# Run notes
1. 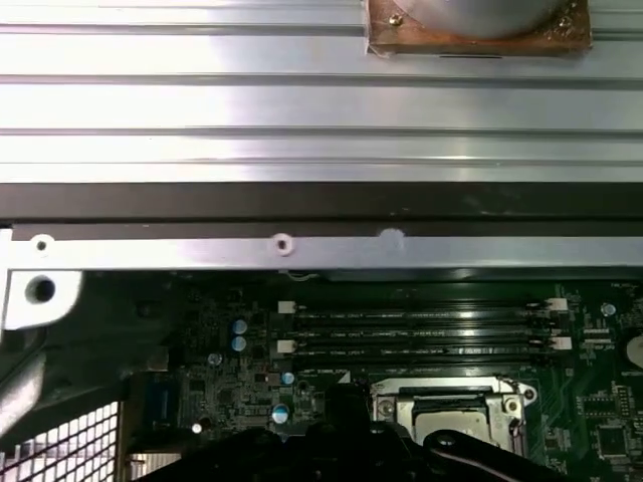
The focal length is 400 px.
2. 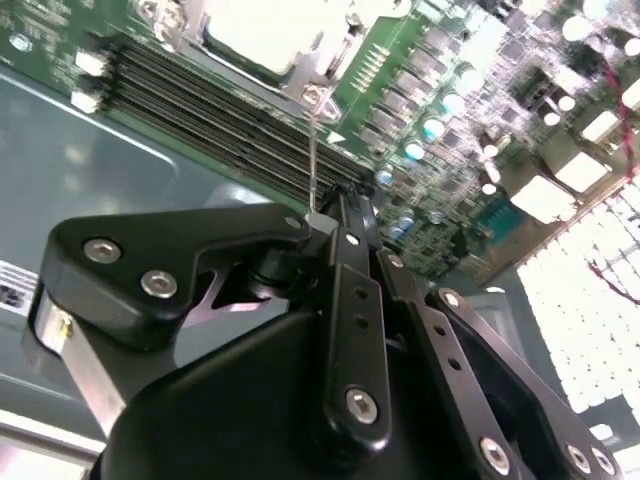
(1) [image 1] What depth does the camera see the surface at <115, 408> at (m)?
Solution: Estimated at 0.182m.
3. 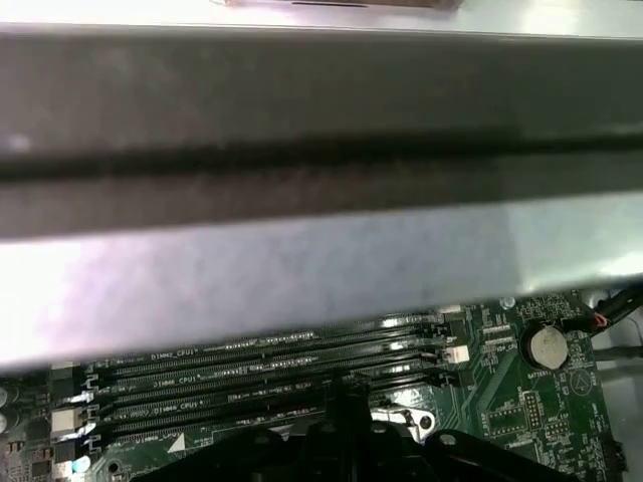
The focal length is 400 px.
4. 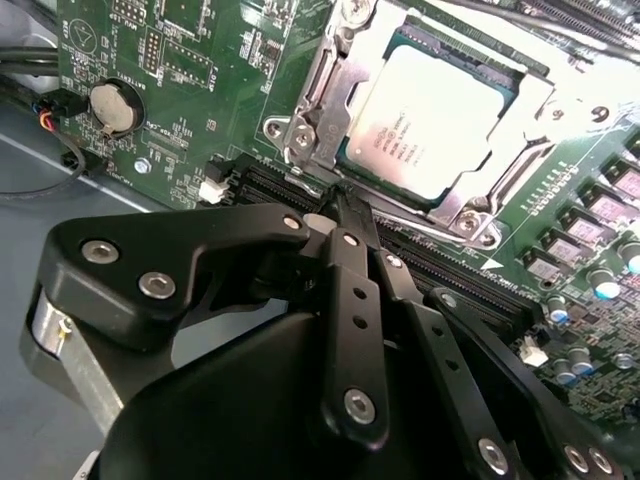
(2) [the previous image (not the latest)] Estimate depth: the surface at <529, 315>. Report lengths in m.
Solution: The surface at <529, 315> sits about 0.197m away.
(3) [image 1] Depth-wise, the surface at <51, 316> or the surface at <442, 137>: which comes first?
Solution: The surface at <51, 316>, it seems.
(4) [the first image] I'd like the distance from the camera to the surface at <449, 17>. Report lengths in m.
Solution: Depth: 0.272m.
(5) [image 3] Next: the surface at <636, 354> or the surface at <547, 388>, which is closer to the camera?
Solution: I'd say the surface at <547, 388>.
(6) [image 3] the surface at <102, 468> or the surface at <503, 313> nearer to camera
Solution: That's the surface at <102, 468>.
